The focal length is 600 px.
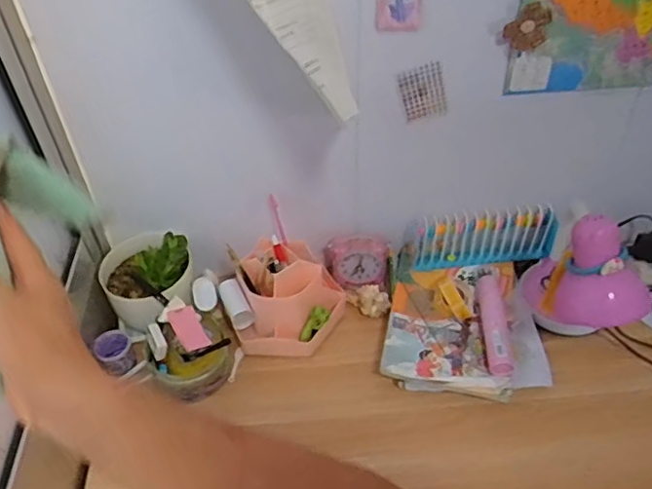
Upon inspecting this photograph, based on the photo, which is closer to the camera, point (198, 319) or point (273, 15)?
point (273, 15)

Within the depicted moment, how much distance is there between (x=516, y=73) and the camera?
0.82 metres

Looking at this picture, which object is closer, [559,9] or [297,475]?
[297,475]

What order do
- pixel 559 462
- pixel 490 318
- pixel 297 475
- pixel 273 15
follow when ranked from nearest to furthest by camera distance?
pixel 297 475, pixel 273 15, pixel 559 462, pixel 490 318

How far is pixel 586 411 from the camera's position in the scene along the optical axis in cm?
83.2

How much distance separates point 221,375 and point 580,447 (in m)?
0.51

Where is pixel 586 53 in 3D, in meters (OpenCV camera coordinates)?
(0.346, -0.255, 0.798)

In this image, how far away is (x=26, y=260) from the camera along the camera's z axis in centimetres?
38.3

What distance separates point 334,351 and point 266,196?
0.26m

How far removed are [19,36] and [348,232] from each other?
0.51m

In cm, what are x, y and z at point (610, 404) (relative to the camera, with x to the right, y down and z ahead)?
(39.7, 22.4, 83.6)

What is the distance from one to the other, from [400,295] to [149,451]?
0.62 metres

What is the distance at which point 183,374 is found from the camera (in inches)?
32.99

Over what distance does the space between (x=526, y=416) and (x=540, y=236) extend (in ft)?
1.06

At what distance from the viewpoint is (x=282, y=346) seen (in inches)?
34.92

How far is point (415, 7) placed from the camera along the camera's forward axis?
72.7 cm

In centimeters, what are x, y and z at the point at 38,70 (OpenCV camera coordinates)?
(-35.7, -21.6, 74.3)

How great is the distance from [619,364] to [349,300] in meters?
0.41

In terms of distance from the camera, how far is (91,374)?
1.186ft

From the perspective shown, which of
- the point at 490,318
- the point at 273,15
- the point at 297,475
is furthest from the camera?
the point at 490,318

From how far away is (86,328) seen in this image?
0.90 m

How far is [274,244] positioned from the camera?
90.4cm

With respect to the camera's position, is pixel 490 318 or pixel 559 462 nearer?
pixel 559 462
